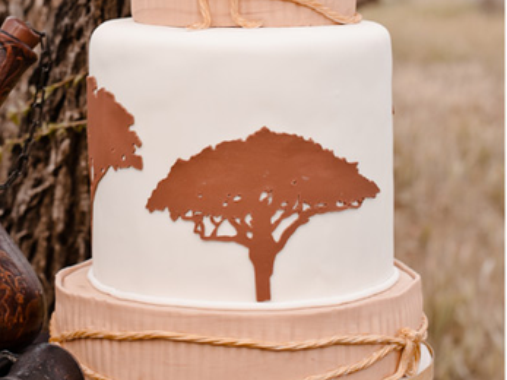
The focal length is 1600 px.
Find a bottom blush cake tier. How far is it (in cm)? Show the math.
Position in the image: (244, 355)
Endpoints: (51, 338), (428, 358)
Size in pixels = √((428 − 51)² + (358 − 338)²) = 378 px
True size ≈ 25.0 cm
Depth = focal length × true size ÷ size in pixels = 1600 × 25.0 ÷ 378 = 105.8 cm
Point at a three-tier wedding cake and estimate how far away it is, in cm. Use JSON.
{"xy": [244, 124], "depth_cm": 105.5}
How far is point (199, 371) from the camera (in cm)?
105.6
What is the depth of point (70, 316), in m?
1.12
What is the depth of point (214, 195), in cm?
105.8
